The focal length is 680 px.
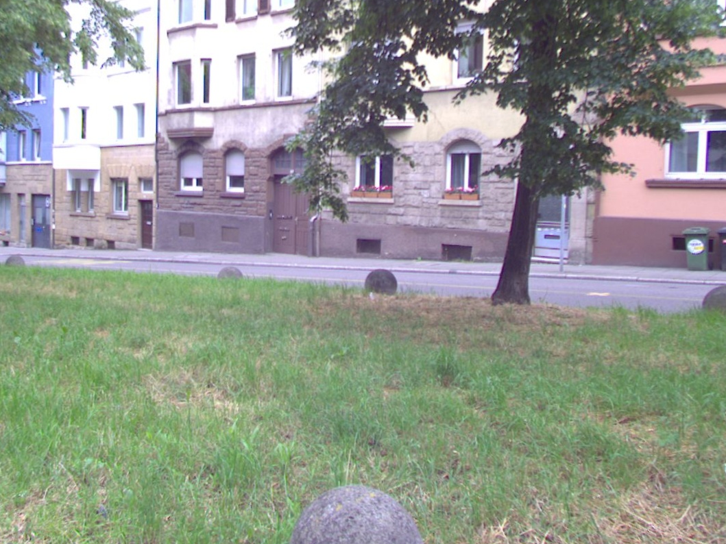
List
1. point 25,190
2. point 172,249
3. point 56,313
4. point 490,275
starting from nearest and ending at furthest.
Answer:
point 56,313 < point 490,275 < point 172,249 < point 25,190

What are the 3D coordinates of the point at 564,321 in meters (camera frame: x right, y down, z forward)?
(2.01, 0.47, 7.26)

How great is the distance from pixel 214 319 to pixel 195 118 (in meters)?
19.9

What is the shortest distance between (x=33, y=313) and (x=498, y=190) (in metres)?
13.7

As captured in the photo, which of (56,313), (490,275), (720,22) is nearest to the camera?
(720,22)

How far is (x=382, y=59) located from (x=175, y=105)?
21.5 m

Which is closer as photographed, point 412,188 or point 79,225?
point 412,188

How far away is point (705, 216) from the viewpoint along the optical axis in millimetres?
16343

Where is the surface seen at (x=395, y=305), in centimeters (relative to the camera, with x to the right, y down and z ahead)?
(36, 38, 816)

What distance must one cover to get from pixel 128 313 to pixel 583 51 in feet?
18.8

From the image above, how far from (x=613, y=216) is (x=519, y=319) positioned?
11.3 m

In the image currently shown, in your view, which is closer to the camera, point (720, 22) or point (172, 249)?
point (720, 22)

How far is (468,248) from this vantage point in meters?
19.8

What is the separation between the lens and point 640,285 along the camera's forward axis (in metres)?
13.7

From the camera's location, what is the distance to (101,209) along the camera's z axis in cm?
3046

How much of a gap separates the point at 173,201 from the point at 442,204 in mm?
12526

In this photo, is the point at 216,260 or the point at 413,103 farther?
the point at 216,260

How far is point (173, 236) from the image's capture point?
27373mm

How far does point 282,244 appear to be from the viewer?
80.4 feet

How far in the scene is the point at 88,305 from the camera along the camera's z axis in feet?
28.9

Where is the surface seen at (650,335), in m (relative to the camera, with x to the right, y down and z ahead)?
(2.38, 0.50, 6.12)

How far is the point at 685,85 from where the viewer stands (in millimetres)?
6626

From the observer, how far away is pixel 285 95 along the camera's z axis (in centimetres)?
2404
